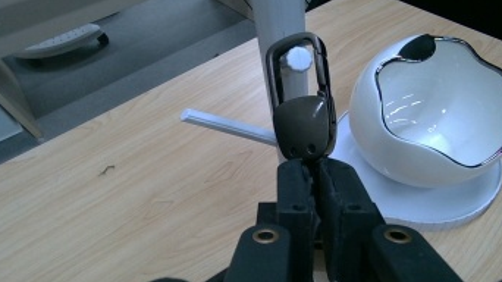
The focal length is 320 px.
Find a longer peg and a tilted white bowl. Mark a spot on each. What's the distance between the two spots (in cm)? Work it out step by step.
Longer peg: at (226, 124), depth ≈ 16.2 cm
Tilted white bowl: at (441, 110), depth ≈ 31.4 cm
Offset across the image ≈ 18.9 cm
Depth offset = 31.4 - 16.2 = 15.2 cm
Distance = √(offset across the image² + depth offset²) = √(18.9² + 15.2²) = 24.3 cm
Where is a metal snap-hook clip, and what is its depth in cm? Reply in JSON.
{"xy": [303, 124], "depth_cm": 11.8}
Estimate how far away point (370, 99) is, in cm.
25.1
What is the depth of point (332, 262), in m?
0.085
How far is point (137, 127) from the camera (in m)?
0.397
